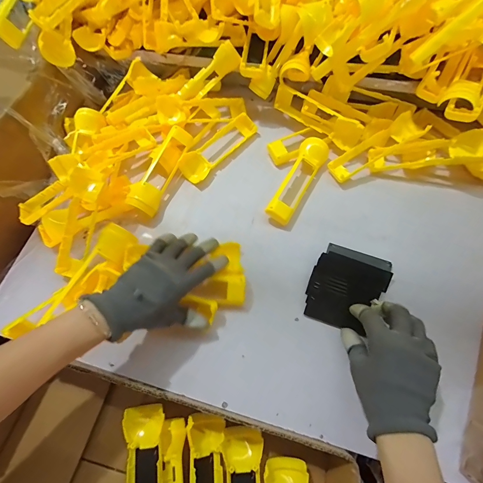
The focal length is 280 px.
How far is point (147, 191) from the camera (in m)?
0.46
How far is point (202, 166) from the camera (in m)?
0.50
